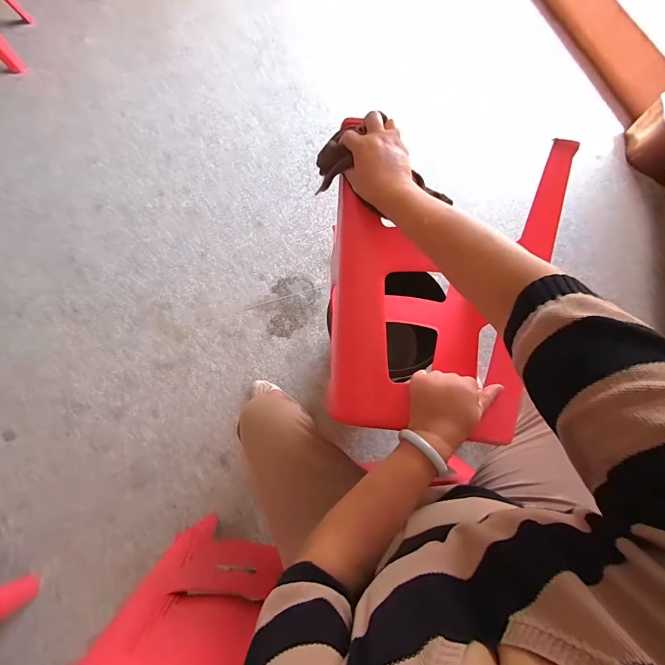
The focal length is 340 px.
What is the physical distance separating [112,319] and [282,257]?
0.63 m

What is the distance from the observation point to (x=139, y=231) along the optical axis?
1.28 meters

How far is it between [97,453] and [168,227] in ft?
2.69

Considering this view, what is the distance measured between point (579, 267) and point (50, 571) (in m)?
1.98

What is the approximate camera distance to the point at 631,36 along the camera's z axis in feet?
4.70

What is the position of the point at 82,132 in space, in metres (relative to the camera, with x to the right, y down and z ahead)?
(-1.040, -0.832, 1.419)

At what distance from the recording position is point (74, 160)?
4.558 feet

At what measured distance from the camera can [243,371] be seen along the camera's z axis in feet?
3.73

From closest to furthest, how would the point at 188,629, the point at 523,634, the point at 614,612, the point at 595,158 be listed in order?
the point at 614,612 < the point at 523,634 < the point at 188,629 < the point at 595,158

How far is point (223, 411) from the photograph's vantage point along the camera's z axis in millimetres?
1108

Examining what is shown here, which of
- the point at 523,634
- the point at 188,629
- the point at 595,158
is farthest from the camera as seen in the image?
the point at 595,158

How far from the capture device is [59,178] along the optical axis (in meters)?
1.38

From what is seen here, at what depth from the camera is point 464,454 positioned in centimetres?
99.8

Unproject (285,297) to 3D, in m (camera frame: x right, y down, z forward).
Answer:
(-0.168, -0.125, 1.213)

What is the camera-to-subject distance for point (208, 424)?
108.7cm

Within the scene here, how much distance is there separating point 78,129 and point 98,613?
1.74 metres

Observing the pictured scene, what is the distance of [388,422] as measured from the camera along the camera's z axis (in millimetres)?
485

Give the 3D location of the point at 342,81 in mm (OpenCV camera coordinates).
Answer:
(44, -1116, 1512)

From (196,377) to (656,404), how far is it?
3.707 feet

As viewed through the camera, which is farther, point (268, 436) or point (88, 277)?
point (88, 277)

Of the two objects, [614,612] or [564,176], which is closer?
[614,612]

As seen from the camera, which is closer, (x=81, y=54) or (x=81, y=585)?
(x=81, y=585)

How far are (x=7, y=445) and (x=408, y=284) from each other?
52.12 inches
